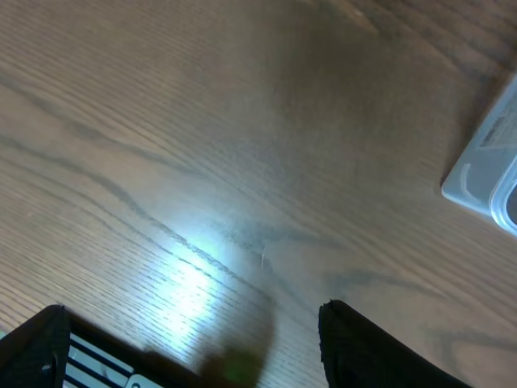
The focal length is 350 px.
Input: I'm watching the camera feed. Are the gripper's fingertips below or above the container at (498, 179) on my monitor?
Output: below
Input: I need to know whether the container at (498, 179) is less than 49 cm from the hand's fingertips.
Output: yes
